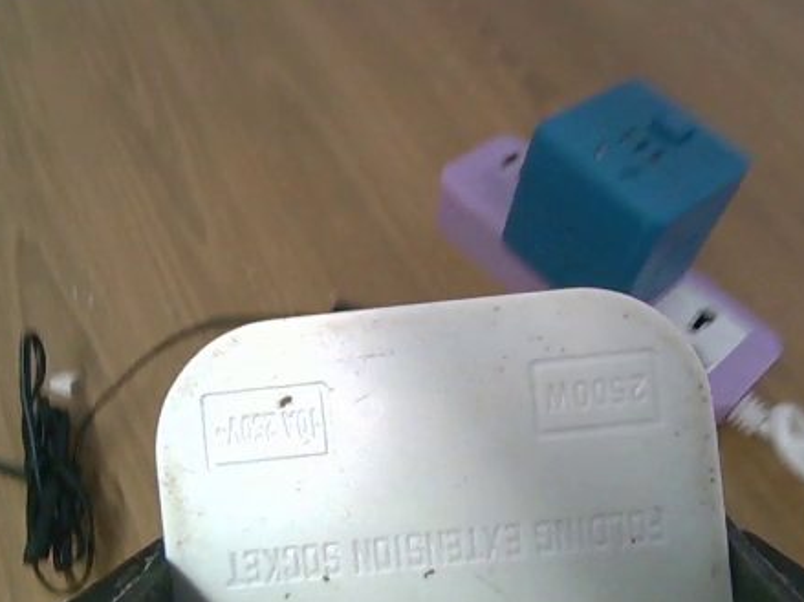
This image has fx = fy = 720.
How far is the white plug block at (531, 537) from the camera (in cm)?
8.2
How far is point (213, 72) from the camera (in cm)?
39.4
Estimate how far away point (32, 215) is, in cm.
32.3
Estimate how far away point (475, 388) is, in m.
0.081
